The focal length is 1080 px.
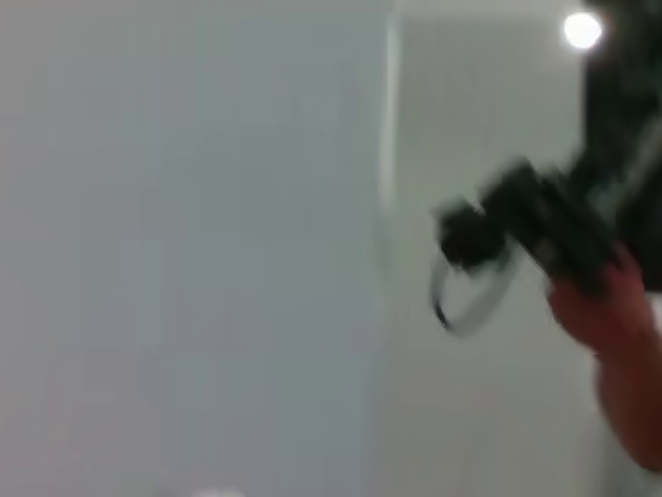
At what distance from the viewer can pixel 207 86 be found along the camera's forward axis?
91.0 cm

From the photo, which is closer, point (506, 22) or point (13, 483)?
point (13, 483)

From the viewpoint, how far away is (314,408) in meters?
0.829

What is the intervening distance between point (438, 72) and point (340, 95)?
129.5 centimetres

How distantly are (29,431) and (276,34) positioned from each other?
37.9 cm

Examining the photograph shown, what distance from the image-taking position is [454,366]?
2.005m

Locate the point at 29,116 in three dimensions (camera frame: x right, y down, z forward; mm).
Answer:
(-247, -109, 903)

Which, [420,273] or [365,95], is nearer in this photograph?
[365,95]

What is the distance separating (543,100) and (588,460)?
70.8cm

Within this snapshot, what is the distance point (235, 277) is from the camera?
0.860m

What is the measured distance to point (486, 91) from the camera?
7.081 ft

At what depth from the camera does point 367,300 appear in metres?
0.858

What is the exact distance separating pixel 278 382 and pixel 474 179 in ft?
4.376

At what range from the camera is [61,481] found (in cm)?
81.2

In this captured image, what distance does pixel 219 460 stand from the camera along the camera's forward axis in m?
0.816

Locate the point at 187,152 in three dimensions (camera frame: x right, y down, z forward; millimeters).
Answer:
(-117, -79, 892)

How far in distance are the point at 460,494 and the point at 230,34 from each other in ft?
3.994

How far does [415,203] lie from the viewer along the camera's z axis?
209.0cm

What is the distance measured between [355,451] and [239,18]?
0.379m

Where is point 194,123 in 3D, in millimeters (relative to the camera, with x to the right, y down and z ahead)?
(-113, -103, 900)
